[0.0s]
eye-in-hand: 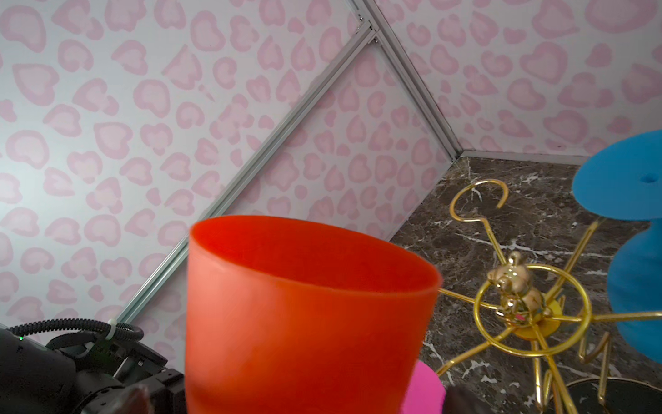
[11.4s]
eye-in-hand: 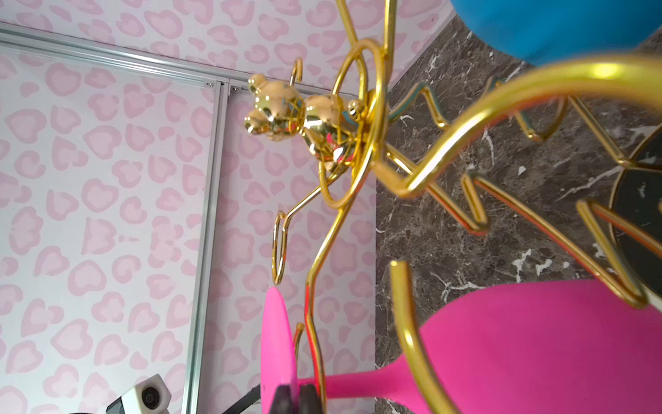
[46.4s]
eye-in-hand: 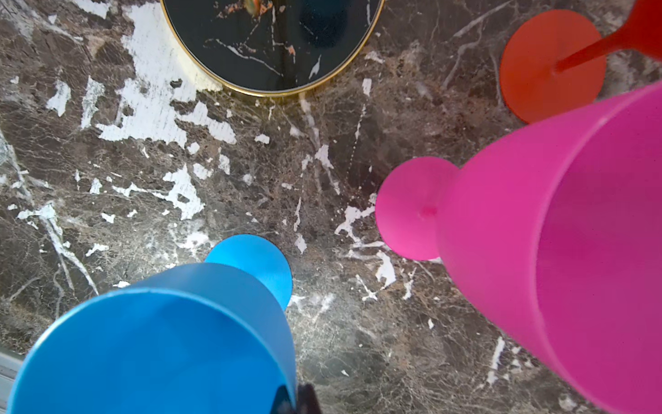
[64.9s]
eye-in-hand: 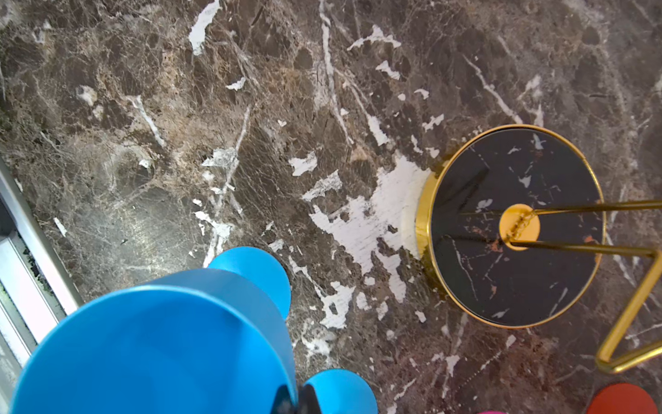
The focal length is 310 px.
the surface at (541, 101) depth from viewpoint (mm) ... 302
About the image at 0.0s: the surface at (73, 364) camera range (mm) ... 218
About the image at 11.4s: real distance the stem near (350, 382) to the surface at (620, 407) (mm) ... 95
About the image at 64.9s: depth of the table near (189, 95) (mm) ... 238
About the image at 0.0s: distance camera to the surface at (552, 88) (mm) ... 609
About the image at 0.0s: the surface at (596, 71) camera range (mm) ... 538
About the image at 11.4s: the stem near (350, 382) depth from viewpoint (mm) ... 114
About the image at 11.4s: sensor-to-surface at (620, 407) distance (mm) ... 118
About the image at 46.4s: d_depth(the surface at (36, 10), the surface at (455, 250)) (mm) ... 88
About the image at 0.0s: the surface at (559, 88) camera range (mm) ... 599
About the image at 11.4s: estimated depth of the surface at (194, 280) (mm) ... 643
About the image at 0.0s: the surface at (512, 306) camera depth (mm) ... 217
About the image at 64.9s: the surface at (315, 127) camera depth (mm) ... 258
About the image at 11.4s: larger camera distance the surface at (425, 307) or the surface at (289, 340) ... surface at (425, 307)
